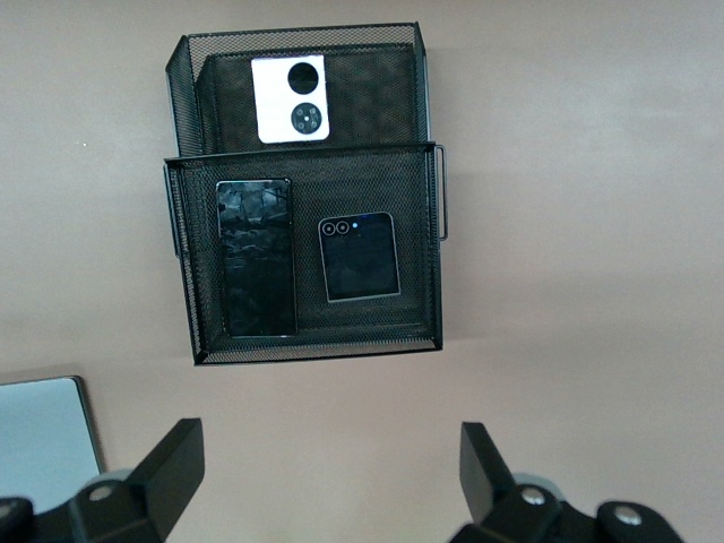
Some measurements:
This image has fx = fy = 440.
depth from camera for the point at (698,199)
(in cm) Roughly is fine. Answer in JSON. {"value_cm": 56}
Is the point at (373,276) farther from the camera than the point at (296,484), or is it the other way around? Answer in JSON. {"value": "point at (296,484)"}
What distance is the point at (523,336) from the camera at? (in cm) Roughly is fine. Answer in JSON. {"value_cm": 59}
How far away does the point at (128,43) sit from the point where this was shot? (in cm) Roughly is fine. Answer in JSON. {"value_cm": 52}
